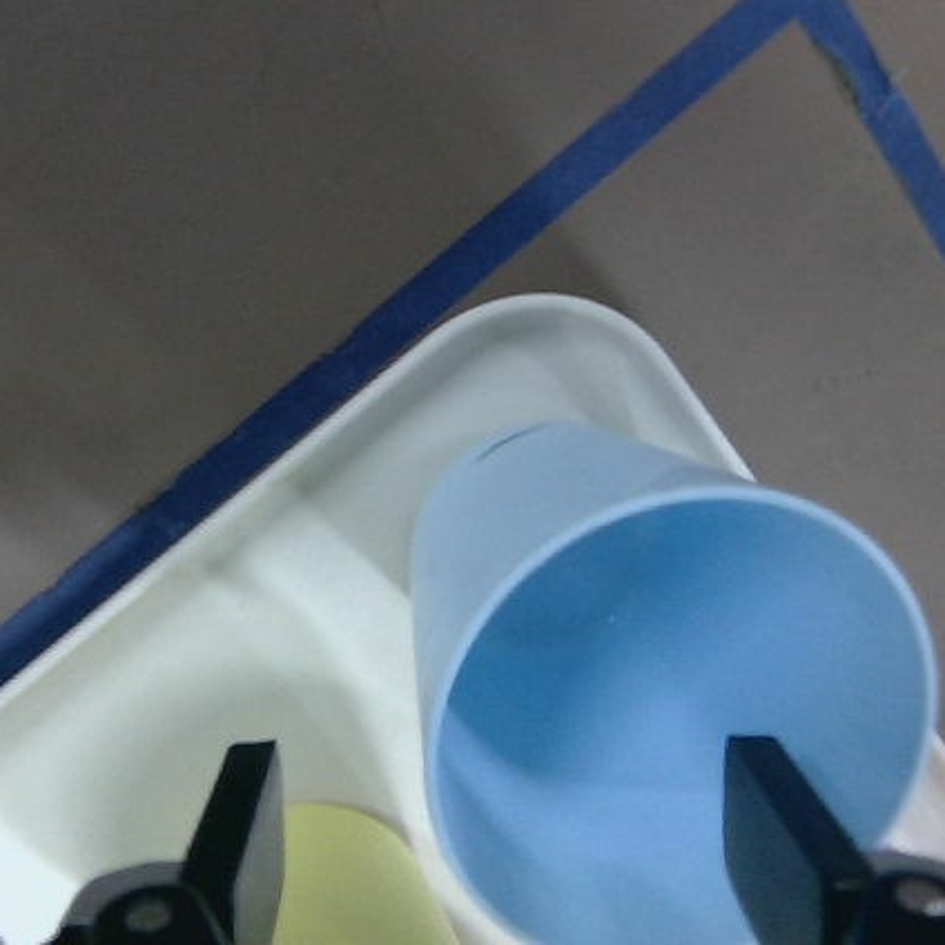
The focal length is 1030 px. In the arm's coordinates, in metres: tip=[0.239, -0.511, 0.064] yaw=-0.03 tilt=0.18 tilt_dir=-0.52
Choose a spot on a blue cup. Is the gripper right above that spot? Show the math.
Blue cup: at (629, 605)
Where the gripper would land: (475, 724)
Gap right in the picture ≈ 0.040 m
Gap up in the picture ≈ 0.006 m
Picture right, in the arm's axes = (cos(yaw), sin(yaw)) = (cos(-0.03), sin(-0.03)) = (1.000, -0.030)
Picture up, in the arm's axes = (-sin(yaw), cos(yaw)) = (0.030, 1.000)
Move = gap right × picture right + gap up × picture up = 0.040 × (1.000, -0.030) + 0.006 × (0.030, 1.000) = (0.040, 0.005) m
New position = tip + move = (0.239, -0.511) + (0.040, 0.005) = (0.279, -0.506) m
Distance to move = √(0.040² + 0.005²) = 0.040 m
Lined up (within 0.02 m)? 0.040 ≥ 0.02, so no
